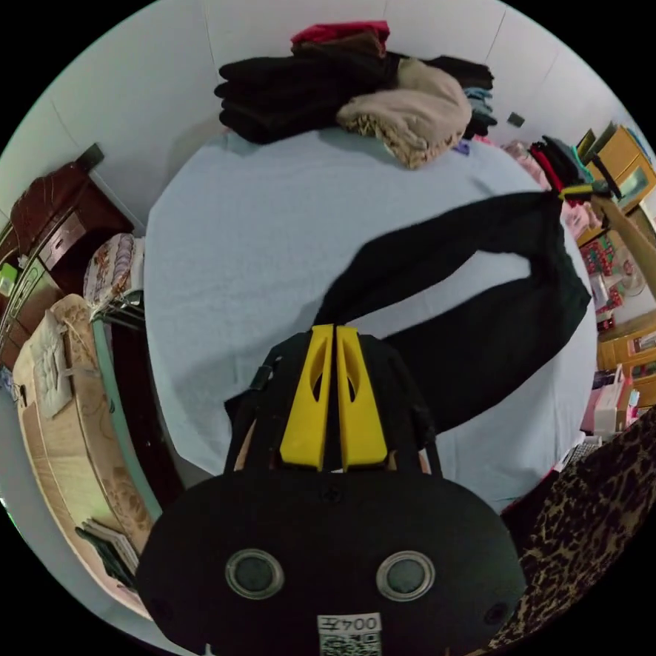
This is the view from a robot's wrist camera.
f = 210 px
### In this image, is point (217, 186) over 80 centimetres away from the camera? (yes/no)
no

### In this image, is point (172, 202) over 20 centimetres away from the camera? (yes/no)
yes

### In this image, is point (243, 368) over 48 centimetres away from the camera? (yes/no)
no

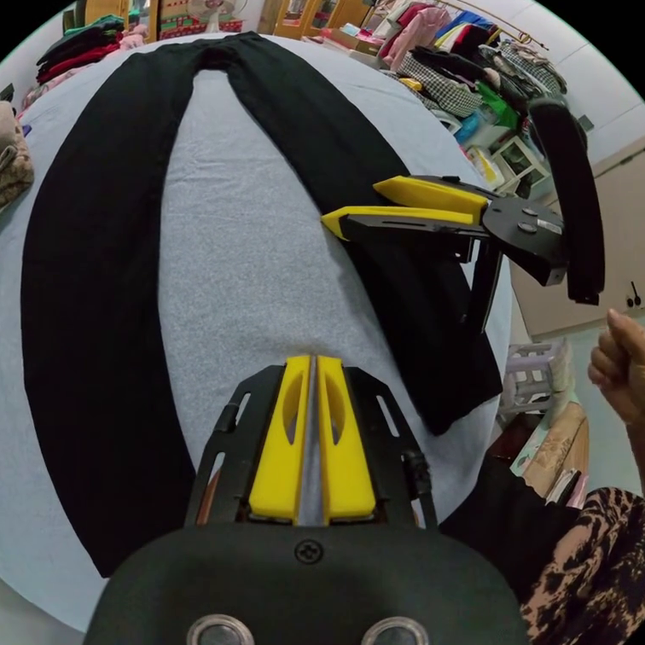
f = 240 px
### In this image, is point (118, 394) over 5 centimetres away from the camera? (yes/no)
yes

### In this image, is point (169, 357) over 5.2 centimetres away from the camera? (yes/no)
yes

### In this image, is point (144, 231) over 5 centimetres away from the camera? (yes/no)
yes

